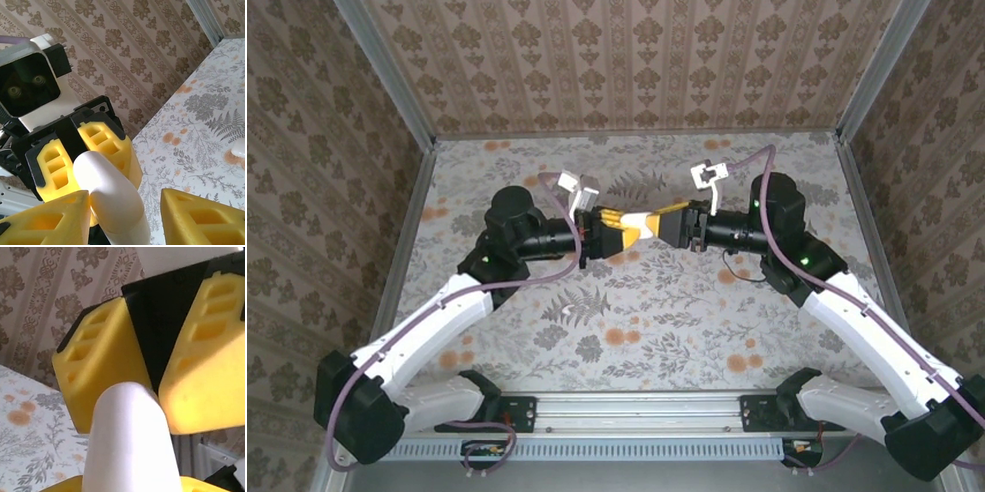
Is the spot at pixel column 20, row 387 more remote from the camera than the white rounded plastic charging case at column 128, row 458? Yes
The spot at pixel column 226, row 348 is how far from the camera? Estimated at 93 mm.
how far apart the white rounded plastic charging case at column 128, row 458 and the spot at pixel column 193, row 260 It comes to 114 mm.
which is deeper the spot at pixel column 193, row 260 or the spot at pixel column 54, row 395 the spot at pixel column 54, row 395
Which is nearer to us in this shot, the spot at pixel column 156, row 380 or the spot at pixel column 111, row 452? The spot at pixel column 111, row 452, it seems.
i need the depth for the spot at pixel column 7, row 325 The spot at pixel column 7, row 325 sits about 757 mm away.
